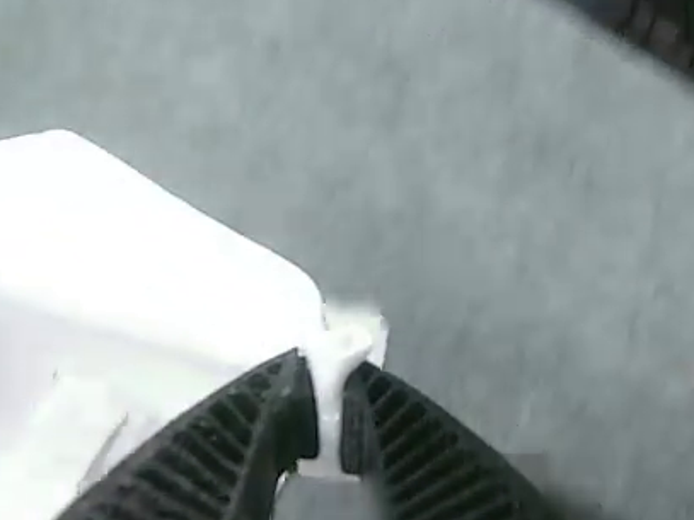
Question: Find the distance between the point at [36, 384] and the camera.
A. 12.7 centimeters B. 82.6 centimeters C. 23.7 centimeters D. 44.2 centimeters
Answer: C.

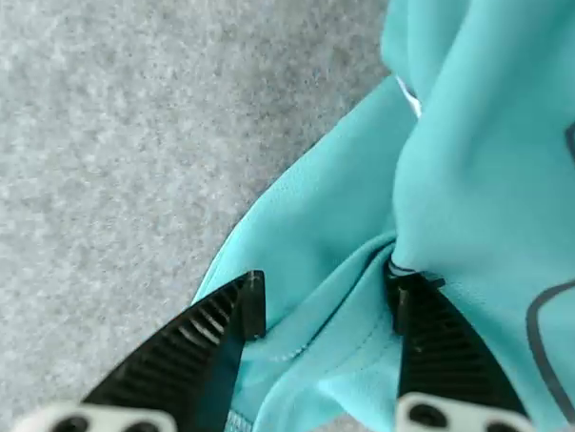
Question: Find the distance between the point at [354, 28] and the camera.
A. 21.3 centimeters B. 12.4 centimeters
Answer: B.

